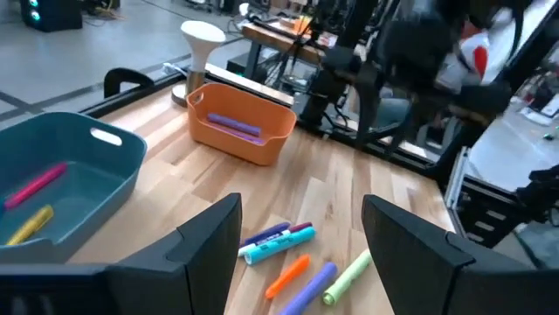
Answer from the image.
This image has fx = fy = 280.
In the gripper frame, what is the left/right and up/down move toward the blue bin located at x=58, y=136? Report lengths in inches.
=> Move the gripper 12.6in to the left and 1.8in down.
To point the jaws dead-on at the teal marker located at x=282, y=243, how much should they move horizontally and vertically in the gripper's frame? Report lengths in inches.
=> It's 0.4in to the left and 7.5in down.
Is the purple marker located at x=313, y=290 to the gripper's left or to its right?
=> right
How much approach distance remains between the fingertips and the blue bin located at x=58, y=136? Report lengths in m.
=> About 0.279m, forward only.
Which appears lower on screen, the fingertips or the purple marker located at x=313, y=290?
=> In the 2D image, the purple marker located at x=313, y=290 appears lower than the fingertips.
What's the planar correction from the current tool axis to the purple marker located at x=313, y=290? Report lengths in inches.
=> Move 1.2in to the right and 8.6in down.
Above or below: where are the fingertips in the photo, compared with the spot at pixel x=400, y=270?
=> In the photo, the fingertips are above the spot at pixel x=400, y=270.
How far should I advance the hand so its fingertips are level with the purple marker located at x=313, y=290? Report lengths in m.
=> Estimated 0.180m.
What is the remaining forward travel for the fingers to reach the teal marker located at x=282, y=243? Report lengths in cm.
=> 23.7cm along the approach axis.
